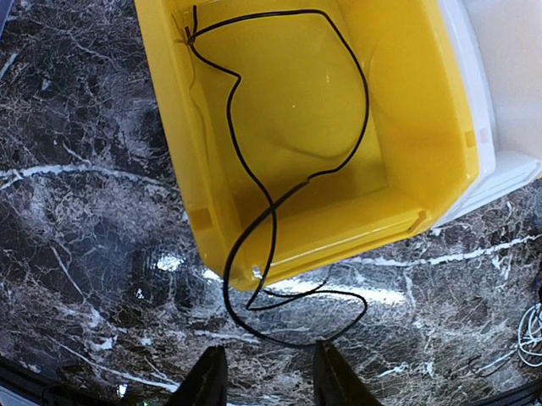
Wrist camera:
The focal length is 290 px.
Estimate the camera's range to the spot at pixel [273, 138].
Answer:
6.6 inches or so.
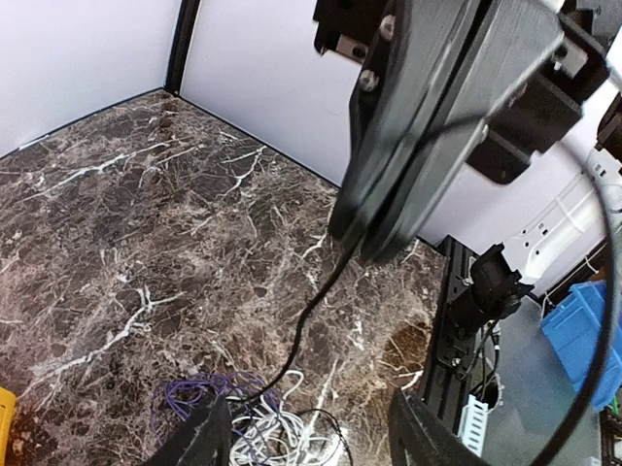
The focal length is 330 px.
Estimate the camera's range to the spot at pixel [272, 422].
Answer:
11.8 inches or so.
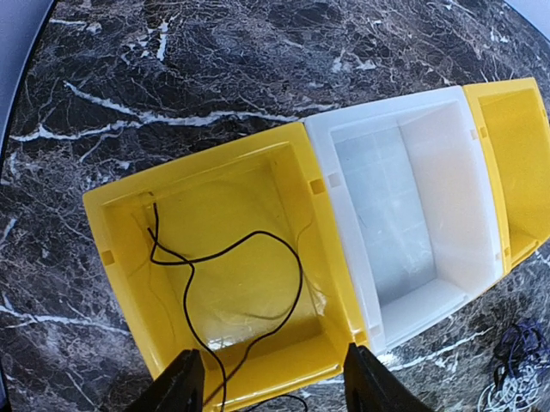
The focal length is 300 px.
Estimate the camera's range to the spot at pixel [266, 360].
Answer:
8.4 inches or so.
